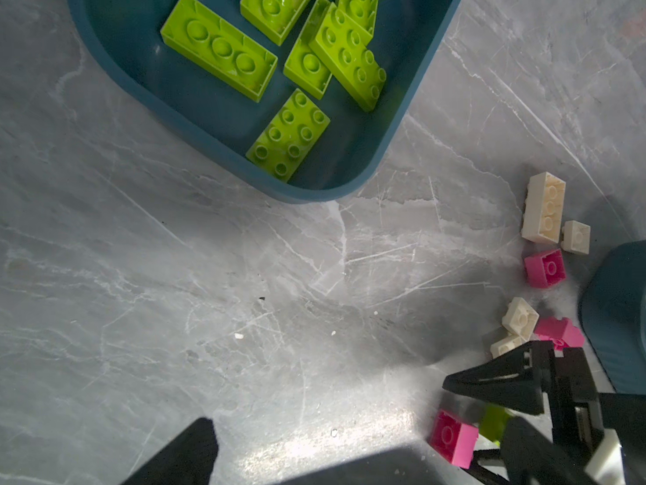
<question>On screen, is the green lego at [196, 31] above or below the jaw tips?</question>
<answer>In the camera image, the green lego at [196, 31] is above the jaw tips.</answer>
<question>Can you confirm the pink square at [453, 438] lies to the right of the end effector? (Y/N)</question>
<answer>Y</answer>
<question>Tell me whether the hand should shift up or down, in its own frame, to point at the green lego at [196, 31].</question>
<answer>In the gripper's frame, pointing straight at the green lego at [196, 31] requires the gripper to move up.</answer>
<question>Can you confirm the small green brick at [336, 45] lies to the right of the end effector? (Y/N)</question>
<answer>N</answer>
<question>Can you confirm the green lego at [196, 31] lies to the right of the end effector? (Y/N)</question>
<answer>N</answer>
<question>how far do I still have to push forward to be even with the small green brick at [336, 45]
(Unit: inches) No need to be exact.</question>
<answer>Looks like 8 in.</answer>
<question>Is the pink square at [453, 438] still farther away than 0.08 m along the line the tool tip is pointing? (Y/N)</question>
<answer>Y</answer>
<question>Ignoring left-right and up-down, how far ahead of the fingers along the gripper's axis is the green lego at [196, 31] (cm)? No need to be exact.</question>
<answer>Roughly 18 cm ahead of the tips.</answer>
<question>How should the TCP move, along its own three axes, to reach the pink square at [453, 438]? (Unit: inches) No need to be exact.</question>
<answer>Move 3 in right, 6 in down and 4 in forward.</answer>
